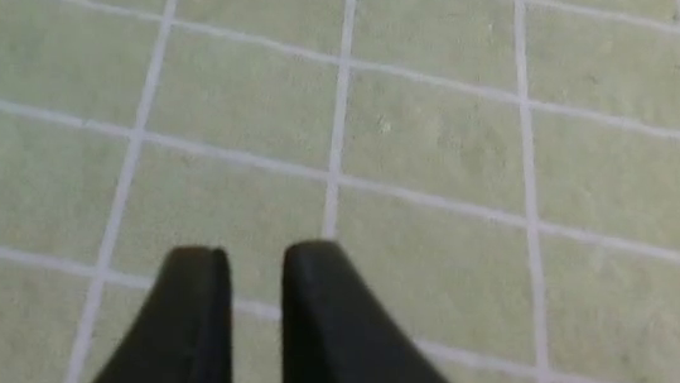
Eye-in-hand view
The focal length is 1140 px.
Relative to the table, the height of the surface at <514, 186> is 0 millimetres.
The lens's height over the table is 214 millimetres.
